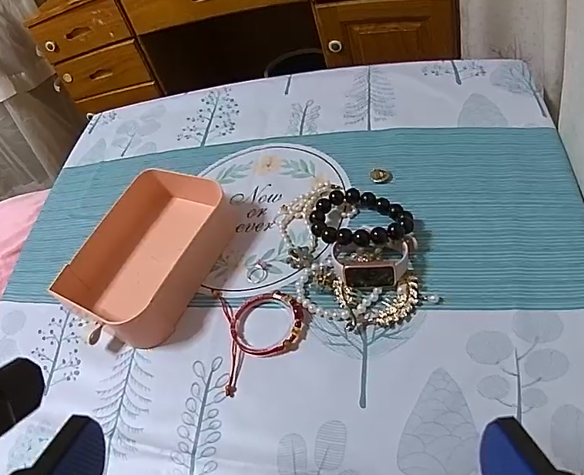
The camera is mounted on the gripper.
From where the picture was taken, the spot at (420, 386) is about 33.2 centimeters away.
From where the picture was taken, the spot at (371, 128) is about 52.6 centimeters away.
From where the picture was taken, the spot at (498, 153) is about 45.8 centimeters away.
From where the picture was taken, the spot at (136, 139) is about 63.5 centimeters away.
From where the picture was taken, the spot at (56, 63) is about 126.0 centimeters away.
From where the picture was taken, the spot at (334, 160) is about 50.5 centimeters away.
